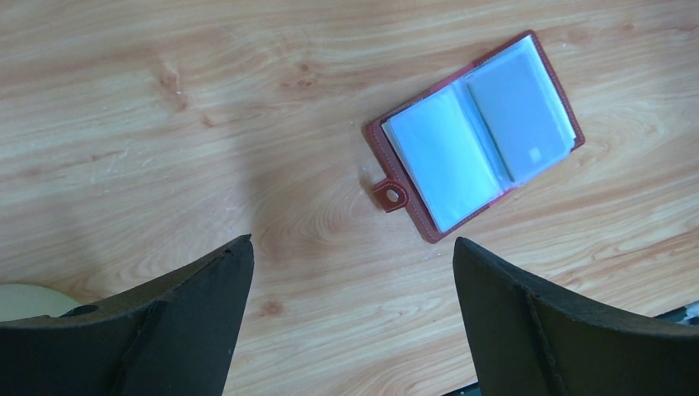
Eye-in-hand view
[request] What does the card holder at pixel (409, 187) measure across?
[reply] Approximately 10 cm.
